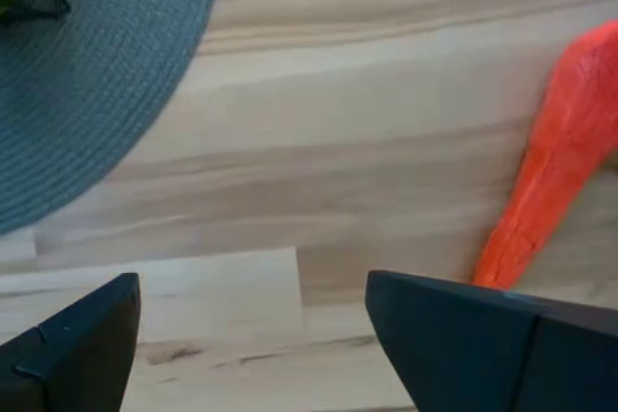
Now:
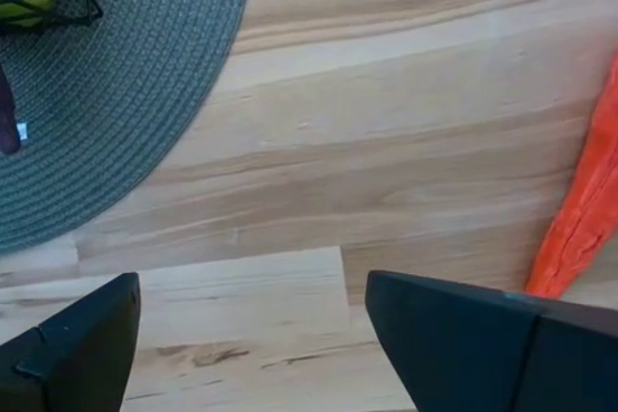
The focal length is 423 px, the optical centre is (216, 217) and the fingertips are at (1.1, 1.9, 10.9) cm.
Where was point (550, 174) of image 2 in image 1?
[492, 185]
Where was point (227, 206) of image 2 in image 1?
[187, 204]
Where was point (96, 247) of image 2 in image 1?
[55, 241]
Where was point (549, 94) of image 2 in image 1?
[493, 110]
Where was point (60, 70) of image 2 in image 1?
[25, 63]
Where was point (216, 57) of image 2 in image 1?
[182, 58]
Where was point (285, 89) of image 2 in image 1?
[247, 92]
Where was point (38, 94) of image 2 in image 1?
[1, 85]
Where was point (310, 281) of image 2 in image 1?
[266, 281]
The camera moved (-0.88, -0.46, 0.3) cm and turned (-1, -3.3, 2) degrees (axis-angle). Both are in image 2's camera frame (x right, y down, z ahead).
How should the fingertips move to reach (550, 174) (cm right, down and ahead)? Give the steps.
Match in image 1: (492, 185)
Lens distortion: small
With the camera's turn undone = (492, 185) rotated by (1, 3.3, -2) degrees = (527, 166)
Disparity in x = 527 - 550 = -23 px
Pixels from centre = 527 - 216 = 311 px
Depth = (focal length * move right - pixels from centre * move ahead) / disparity = (423 * (-0.88) - 311 * 0.3) / (-23) = (-372.24 - 93.3) / (-23) = -465.54 / (-23) = 20.2 cm
Right of the camera ≈ 16.2 cm
Down from the camera ≈ -2.1 cm
From the fingertips = (right, down, depth) - fingertips = (16.2, -2.1, 20.2) - (1.1, 1.9, 10.9) = (15.1, -4.0, 9.3) cm
Between the fingers? no
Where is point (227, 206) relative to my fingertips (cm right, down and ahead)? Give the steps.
Match in image 1: (187, 204)
Lens distortion: small
With the camera's turn undone = (187, 204) rotated by (1, 3.3, -2) degrees = (211, 197)
Disparity in x = 211 - 227 = -16 px
Pixels from centre = 211 - 216 = -5 px
Depth = (focal length * move right - pixels from centre * move ahead) / disparity = (423 * (-0.88) - (-5) * 0.3) / (-16) = (-372.24 - (-1.5)) / (-16) = -370.74 / (-16) = 23.2 cm
Right of the camera = (x - centre x) * depth / focal length = (227 - 216) * 23.2 / 423 = 0.6 cm
Down from the camera = (y - centre y) * depth / focal length = (206 - 217) * 23.2 / 423 = -0.6 cm
From the fingertips = (right, down, depth) - fingertips = (0.6, -0.6, 23.2) - (1.1, 1.9, 10.9) = (-0.5, -2.5, 12.3) cm
Between the fingers? no
